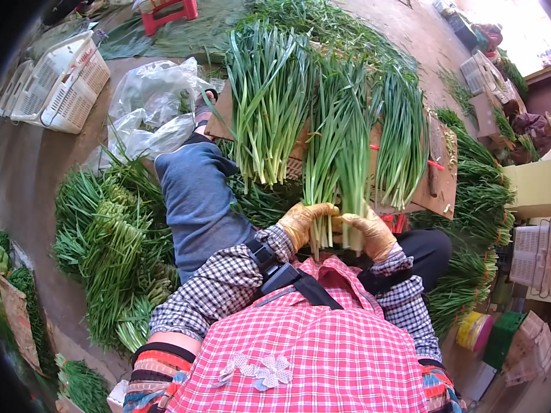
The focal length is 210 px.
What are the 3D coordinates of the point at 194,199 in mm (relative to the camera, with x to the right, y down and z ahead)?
(-139, -13, 344)

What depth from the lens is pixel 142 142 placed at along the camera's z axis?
0.61 m

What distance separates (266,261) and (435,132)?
665mm

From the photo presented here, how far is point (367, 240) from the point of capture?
369 mm

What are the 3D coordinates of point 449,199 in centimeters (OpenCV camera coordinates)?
(57.7, -3.0, 52.8)

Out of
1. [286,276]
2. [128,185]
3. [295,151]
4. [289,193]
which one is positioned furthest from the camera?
[128,185]

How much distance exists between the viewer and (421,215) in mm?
914

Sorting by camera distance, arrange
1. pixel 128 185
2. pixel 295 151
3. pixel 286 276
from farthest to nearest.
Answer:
pixel 128 185 > pixel 295 151 > pixel 286 276

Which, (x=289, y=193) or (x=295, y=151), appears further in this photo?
(x=289, y=193)

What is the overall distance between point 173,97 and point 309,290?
0.88 meters

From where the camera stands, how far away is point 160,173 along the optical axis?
1.228ft

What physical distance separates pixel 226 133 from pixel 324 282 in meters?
0.35

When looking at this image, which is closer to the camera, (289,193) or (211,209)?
(211,209)

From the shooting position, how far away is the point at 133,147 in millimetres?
606

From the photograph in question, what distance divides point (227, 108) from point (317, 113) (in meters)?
0.20

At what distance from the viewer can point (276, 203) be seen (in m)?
0.58

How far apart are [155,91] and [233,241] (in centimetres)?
89.1

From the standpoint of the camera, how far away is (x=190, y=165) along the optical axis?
343 millimetres

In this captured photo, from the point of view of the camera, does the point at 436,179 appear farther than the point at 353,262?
No

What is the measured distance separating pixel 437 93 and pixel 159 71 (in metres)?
1.78

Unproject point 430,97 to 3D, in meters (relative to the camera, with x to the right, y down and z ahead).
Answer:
(1.106, -0.829, 1.080)

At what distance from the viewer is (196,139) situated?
21.19 inches

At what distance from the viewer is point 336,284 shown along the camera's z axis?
33.9cm
